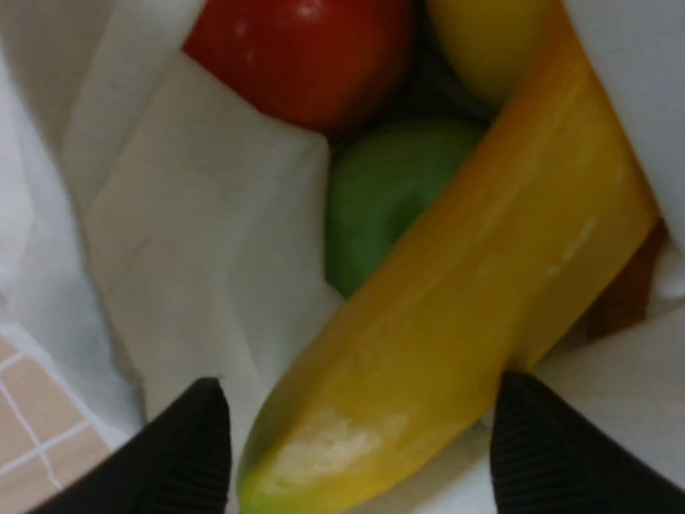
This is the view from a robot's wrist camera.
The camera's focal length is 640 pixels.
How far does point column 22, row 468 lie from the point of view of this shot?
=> 28.8cm
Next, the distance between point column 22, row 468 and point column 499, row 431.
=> 25.2cm
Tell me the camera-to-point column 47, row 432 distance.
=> 28.0cm
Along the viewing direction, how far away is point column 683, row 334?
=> 11.7cm
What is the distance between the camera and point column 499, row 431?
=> 11.3cm
